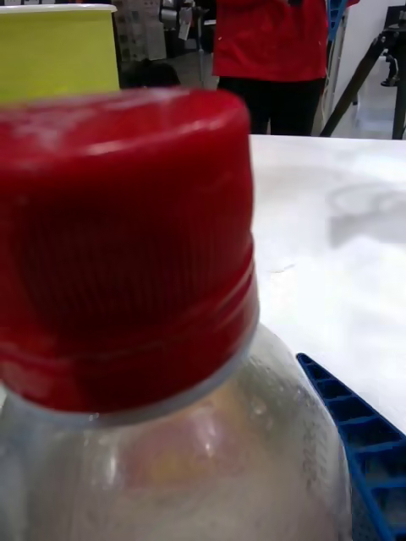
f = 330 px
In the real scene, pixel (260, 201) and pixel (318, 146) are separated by 264 millimeters, point to point.
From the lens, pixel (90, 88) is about 271 millimeters away.
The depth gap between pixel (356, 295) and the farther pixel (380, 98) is 1597 millimeters.
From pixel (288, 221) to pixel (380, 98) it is 1984 millimeters.
